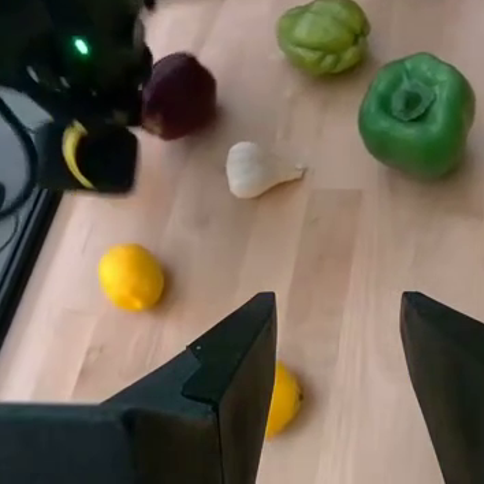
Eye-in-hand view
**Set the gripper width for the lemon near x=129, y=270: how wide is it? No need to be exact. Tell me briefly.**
I'd say 5 cm.

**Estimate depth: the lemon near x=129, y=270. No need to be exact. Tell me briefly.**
Close to 37 cm.

